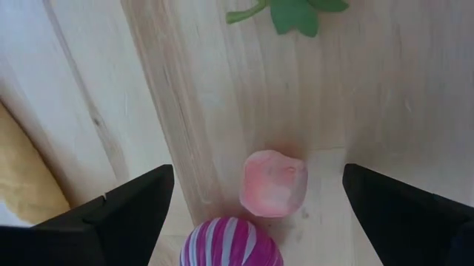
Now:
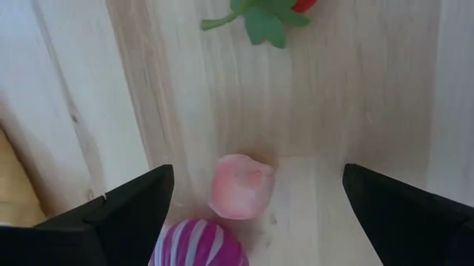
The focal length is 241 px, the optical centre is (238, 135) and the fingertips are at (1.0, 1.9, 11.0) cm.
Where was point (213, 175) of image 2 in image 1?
[243, 173]
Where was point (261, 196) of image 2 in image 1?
[295, 193]
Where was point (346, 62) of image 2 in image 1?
[384, 48]
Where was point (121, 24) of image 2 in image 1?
[138, 23]
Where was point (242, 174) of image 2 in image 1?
[274, 171]
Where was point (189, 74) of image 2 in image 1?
[211, 69]
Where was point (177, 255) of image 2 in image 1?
[212, 254]
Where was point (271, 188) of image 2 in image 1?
[305, 183]
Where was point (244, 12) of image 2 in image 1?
[269, 1]
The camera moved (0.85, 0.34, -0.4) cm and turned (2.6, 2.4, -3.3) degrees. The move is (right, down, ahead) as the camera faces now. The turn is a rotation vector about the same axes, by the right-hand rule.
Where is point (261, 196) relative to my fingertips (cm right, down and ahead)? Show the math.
In image 1: (295, 193)
Lens distortion: small
With the camera's turn undone = (295, 193) rotated by (-2.6, -2.4, 3.3) degrees = (281, 207)
Disparity in x = 281 − 261 = 20 px
Pixels from centre = 281 − 238 = 43 px
Depth = (focal length × move right − pixels from centre × move ahead) / disparity = (241 × 0.85 − 43 × (-0.4)) / 20 = (204.85 − (-17.2)) / 20 = 222.05 / 20 = 11.1 cm
Right of the camera = (x − centre x) × depth / focal length = (261 − 238) × 11.1 / 241 = 1.1 cm
Down from the camera = (y − centre y) × depth / focal length = (196 − 135) × 11.1 / 241 = 2.8 cm
Offset = (right, down, depth) − fingertips = (1.1, 2.8, 11.1) − (1.0, 1.9, 11.0) = (0.1, 0.9, 0.1) cm
If I closed now, would that point be between the fingertips? yes
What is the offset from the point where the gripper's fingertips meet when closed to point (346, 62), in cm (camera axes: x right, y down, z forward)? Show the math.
In image 1: (384, 48)
Lens distortion: small
With the camera's turn undone = (384, 48) rotated by (-2.6, -2.4, 3.3) degrees = (373, 70)
Disparity in x = 373 − 346 = 27 px
Pixels from centre = 373 − 238 = 135 px
Depth = (focal length × move right − pixels from centre × move ahead) / disparity = (241 × 0.85 − 135 × (-0.4)) / 27 = (204.85 − (-54)) / 27 = 258.85 / 27 = 9.6 cm
Right of the camera = (x − centre x) × depth / focal length = (346 − 238) × 9.6 / 241 = 4.3 cm
Down from the camera = (y − centre y) × depth / focal length = (62 − 135) × 9.6 / 241 = -2.9 cm
Offset = (right, down, depth) − fingertips = (4.3, -2.9, 9.6) − (1.0, 1.9, 11.0) = (3.3, -4.8, -1.4) cm
If I closed now, would that point be between the fingertips? no
